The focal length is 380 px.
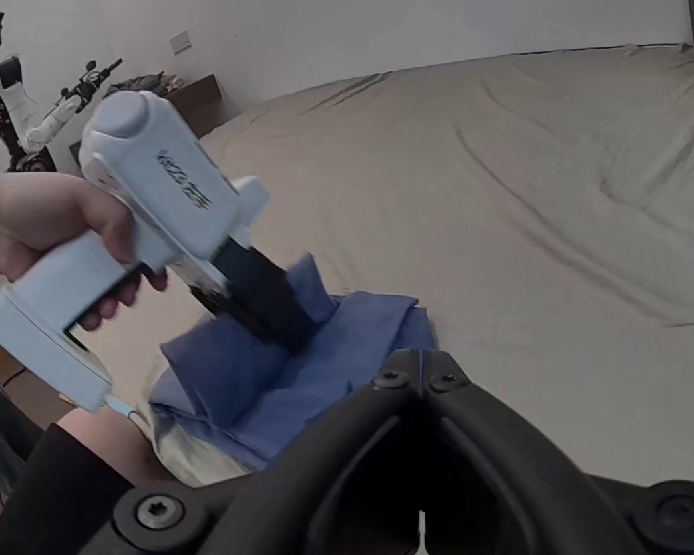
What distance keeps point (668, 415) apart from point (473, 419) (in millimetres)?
239

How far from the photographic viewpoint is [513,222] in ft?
1.375

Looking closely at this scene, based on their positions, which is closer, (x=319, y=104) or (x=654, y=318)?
(x=654, y=318)

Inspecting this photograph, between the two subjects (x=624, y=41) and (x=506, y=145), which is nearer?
(x=506, y=145)

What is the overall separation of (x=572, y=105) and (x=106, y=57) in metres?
2.820

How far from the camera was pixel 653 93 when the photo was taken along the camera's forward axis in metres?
0.548

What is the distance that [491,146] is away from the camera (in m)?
0.591

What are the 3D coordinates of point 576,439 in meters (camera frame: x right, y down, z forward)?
(0.150, 0.122, 0.219)

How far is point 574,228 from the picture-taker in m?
0.370

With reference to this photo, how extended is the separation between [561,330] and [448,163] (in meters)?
0.393

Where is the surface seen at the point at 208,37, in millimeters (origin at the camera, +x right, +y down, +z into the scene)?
(-795, -1199, 1663)

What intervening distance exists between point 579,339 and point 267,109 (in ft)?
5.158

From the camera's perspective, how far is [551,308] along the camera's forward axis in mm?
310

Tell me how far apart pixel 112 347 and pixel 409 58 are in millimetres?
1410

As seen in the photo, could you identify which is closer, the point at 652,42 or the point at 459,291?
the point at 459,291

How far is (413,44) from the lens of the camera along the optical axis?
1278 mm

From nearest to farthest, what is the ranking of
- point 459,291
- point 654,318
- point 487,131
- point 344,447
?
point 344,447, point 654,318, point 459,291, point 487,131

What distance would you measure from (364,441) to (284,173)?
0.791 metres

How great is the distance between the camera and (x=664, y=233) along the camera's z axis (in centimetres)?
30.3

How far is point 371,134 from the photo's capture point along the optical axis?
0.842 metres

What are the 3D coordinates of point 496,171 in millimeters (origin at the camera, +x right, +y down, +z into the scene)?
(225, -157, 524)

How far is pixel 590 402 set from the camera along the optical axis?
9.20 inches

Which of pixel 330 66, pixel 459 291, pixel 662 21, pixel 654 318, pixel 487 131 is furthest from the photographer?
pixel 330 66
